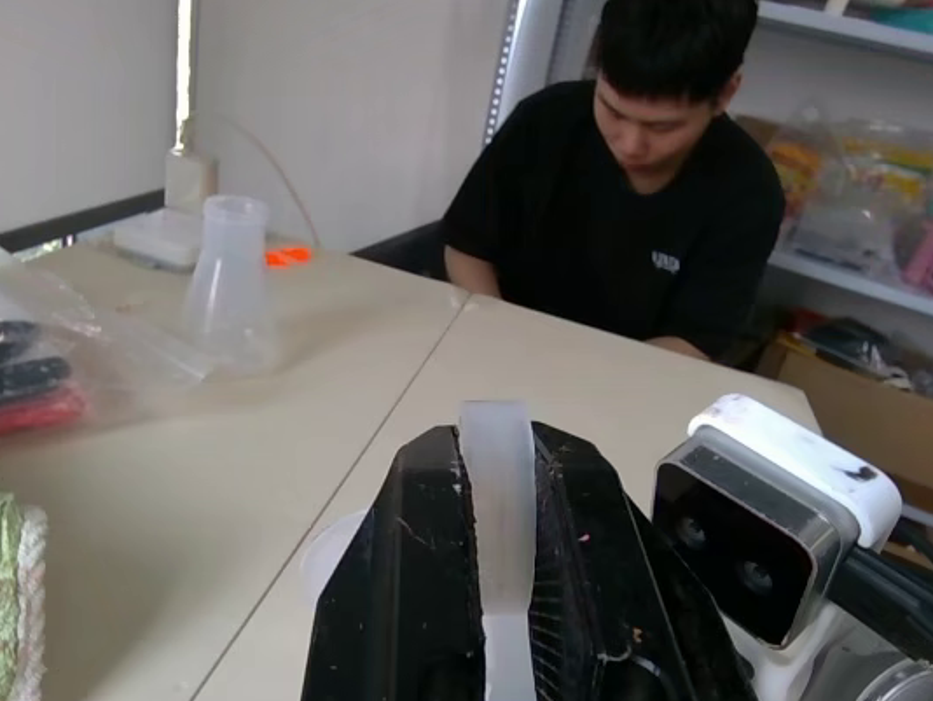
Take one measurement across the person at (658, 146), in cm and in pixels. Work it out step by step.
Physical size ≈ 38.8 cm
Edges: (518, 105), (779, 182)
Size in pixels = √((779 − 518)² + (182 − 105)²) = 272 px
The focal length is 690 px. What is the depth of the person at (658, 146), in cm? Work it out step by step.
Distance from the camera = focal length × physical size / size in pixels = 690 × 38.8 / 272 = 98.4 cm
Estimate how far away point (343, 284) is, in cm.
76.8
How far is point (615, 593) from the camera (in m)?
0.06
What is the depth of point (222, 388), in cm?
53.0
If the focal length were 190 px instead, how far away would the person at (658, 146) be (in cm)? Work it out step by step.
Distance from the camera = focal length × physical size / size in pixels = 190 × 38.8 / 272 = 27.1 cm
